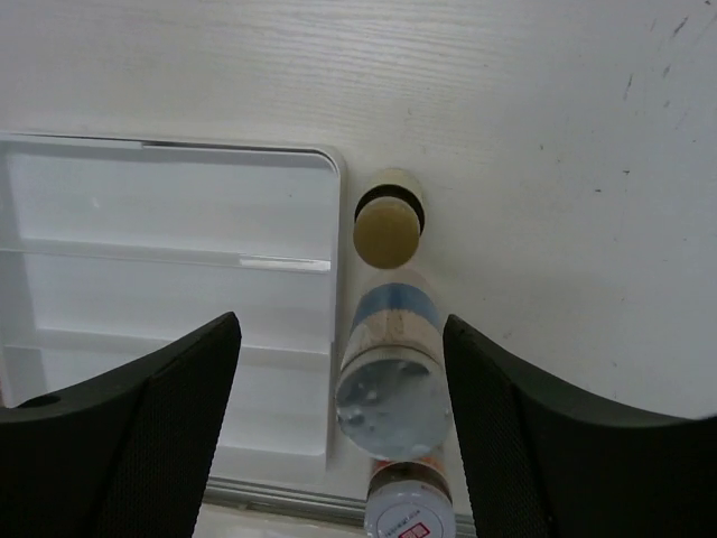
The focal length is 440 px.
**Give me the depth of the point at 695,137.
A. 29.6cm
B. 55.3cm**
A

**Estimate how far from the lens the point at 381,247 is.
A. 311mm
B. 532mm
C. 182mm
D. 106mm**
C

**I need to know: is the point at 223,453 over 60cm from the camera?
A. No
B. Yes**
A

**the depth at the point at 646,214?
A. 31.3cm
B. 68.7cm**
A

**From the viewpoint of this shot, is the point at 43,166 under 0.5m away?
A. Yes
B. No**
A

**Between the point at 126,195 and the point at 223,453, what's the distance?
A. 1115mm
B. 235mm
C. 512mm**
B

